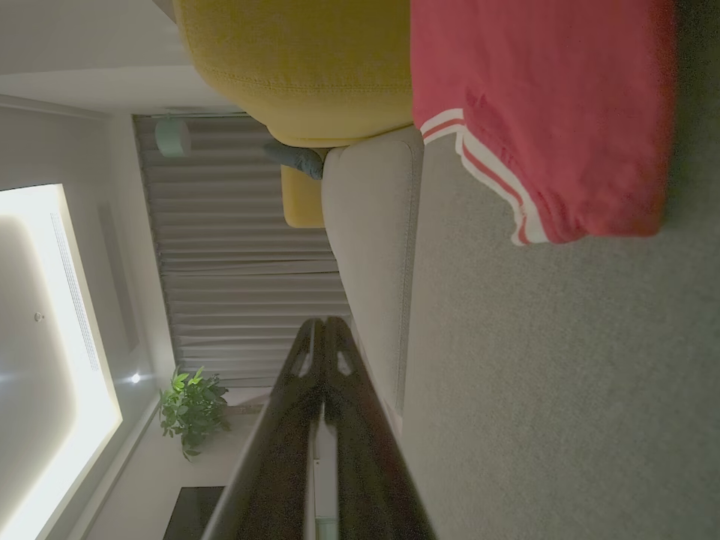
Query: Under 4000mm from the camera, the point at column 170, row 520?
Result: yes
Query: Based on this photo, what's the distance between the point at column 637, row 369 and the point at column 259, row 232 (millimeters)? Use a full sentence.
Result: The segment joining the point at column 637, row 369 and the point at column 259, row 232 has a length of 3825mm.
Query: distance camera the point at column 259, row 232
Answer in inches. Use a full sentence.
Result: The depth of the point at column 259, row 232 is 148.3in.
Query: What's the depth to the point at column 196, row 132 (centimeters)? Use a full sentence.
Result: The range from the camera to the point at column 196, row 132 is 343.1cm.
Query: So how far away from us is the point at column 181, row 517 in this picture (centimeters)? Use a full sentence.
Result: From the viewpoint of this photo, the point at column 181, row 517 is 250.3cm away.
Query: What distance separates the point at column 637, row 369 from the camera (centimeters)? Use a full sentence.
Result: The range from the camera to the point at column 637, row 369 is 14.1cm.
